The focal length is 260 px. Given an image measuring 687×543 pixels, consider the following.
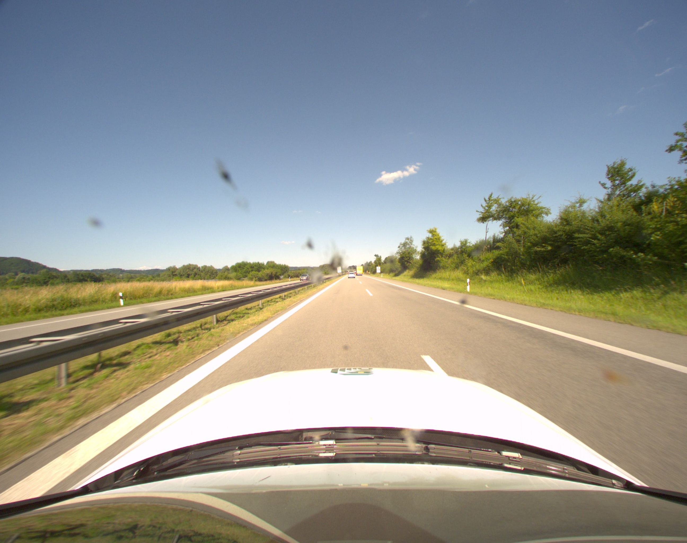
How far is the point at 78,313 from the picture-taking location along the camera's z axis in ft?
48.7

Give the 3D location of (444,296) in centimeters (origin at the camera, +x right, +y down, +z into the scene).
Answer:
(564, 151, 1505)

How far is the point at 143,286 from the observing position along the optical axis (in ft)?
85.0

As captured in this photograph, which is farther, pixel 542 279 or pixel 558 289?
pixel 542 279

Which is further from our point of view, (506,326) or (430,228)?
(430,228)

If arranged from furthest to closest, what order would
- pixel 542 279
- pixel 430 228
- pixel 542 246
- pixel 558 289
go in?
1. pixel 430 228
2. pixel 542 246
3. pixel 542 279
4. pixel 558 289

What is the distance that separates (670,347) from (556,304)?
5.99 m

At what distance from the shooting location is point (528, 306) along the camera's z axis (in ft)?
33.5

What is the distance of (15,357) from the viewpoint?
9.24ft

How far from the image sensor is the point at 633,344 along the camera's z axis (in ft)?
16.4

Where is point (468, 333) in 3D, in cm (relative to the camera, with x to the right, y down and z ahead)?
(287, 150, 611)

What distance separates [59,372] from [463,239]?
39604mm

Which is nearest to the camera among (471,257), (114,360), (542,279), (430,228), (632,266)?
(114,360)

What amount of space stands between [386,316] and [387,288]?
549 inches

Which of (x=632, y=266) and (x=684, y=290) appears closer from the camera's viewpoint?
(x=684, y=290)

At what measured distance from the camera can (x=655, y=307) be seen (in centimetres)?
865

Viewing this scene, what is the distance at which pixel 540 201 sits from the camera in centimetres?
2326

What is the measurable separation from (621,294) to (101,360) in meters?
16.0

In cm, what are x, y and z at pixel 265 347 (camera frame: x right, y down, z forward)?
(-172, 159, 532)

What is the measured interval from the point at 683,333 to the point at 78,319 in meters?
20.8

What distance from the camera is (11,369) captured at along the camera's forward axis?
9.20 feet

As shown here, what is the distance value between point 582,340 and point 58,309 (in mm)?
26823

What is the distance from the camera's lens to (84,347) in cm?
361
